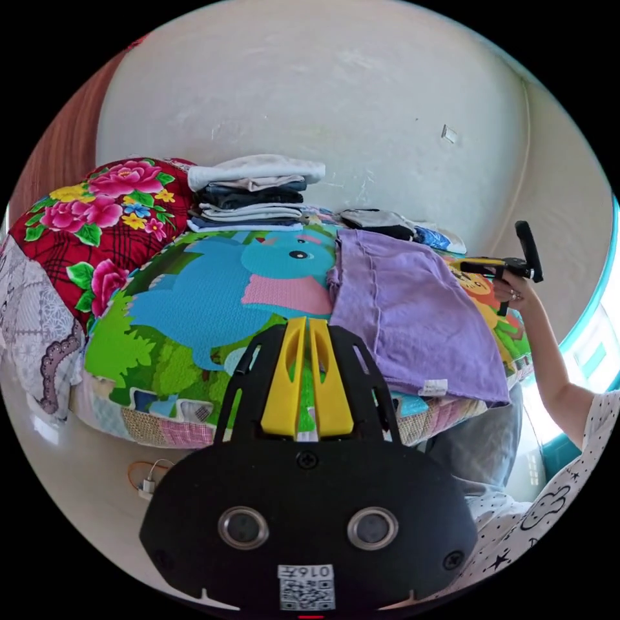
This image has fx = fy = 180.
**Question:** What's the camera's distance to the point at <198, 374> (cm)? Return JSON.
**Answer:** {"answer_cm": 22}

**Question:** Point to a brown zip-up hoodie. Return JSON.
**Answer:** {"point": null}

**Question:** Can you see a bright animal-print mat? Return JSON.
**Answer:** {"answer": true}

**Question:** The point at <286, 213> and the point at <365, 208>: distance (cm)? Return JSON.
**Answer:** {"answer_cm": 70}

